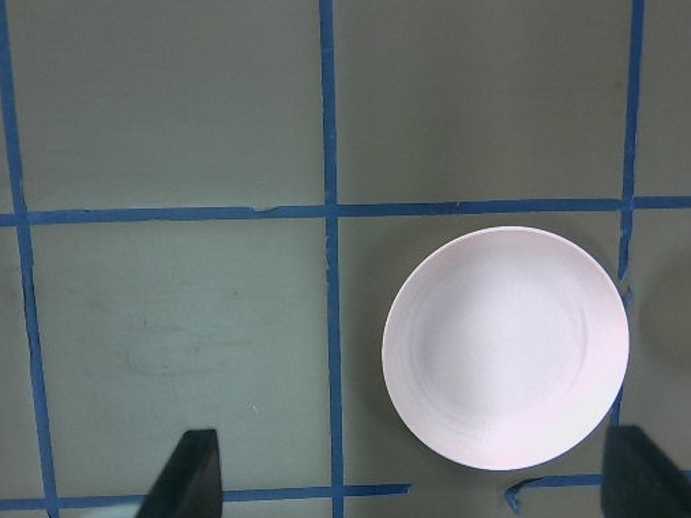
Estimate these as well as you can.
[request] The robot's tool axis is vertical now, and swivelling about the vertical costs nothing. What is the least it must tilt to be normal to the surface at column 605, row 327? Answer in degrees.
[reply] ~42 deg.
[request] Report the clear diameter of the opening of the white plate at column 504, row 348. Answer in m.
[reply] ~0.186 metres.
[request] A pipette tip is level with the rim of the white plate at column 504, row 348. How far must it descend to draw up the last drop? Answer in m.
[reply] ~0.022 metres.
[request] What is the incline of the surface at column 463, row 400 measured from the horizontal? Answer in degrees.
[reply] ~6 deg.
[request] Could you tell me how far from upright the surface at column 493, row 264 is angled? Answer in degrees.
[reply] ~73 deg.
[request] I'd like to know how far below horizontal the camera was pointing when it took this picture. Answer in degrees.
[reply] ~83 deg.
